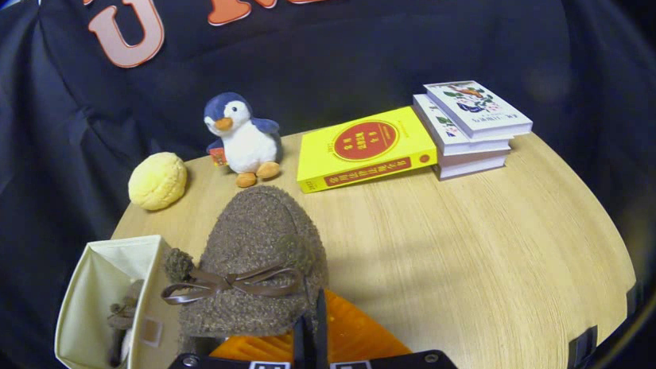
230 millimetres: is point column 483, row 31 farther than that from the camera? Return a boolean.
true
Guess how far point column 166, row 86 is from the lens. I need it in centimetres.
64.5 centimetres
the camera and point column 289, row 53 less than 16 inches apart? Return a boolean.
false
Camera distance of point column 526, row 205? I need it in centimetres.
35.9 centimetres
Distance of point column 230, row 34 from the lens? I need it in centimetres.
53.4 centimetres
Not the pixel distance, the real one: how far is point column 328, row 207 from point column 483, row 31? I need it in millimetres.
674 millimetres
